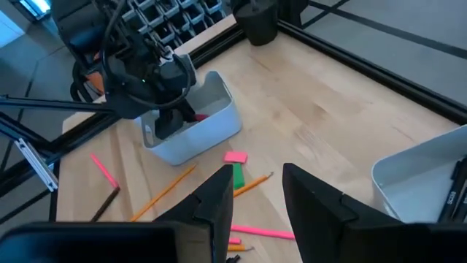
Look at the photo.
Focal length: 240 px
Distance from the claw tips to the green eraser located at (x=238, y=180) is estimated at 0.320 meters.
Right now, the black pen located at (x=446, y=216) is 0.315 meters from the gripper tips.
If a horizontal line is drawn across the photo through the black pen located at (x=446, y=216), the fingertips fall above it.
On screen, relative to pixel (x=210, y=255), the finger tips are higher.
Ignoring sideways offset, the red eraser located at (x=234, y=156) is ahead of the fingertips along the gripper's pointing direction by 0.315 meters.
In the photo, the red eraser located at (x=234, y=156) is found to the left of the gripper.
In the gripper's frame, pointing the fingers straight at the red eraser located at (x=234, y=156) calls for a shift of 0.011 meters left and 0.147 meters down.
